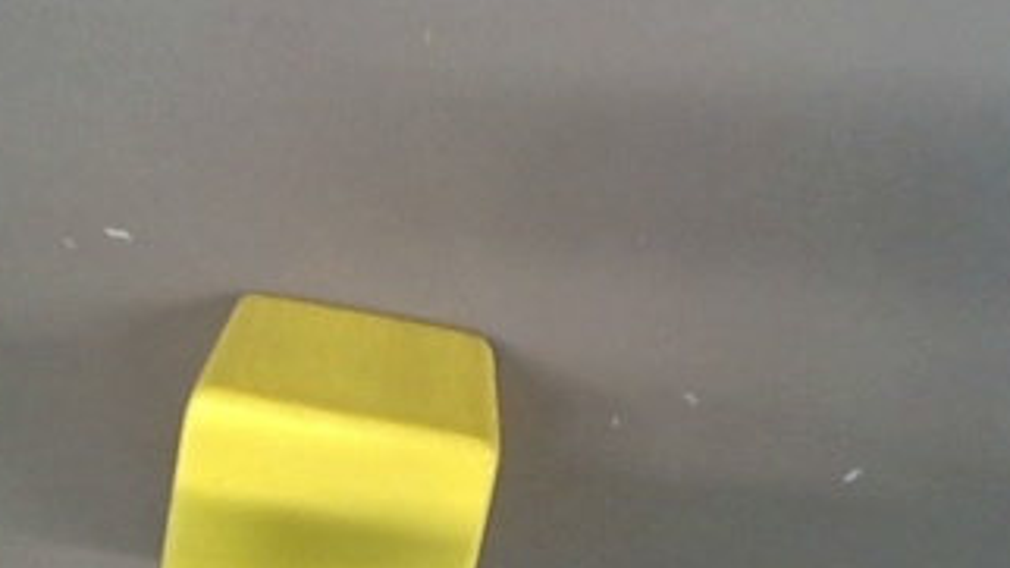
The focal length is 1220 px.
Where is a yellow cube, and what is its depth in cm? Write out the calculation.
Pixel: (343, 431)
Opposite edges: (178, 472), (484, 526)
Size in the image = √((484 - 178)² + (526 - 472)²) = 311 px
True size ≈ 4.9 cm
Distance = focal length × true size / size in the image = 1220 × 4.9 / 311 = 19.2 cm
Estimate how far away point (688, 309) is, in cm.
23.3
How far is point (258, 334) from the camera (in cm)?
21.6
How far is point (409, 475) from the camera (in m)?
0.189
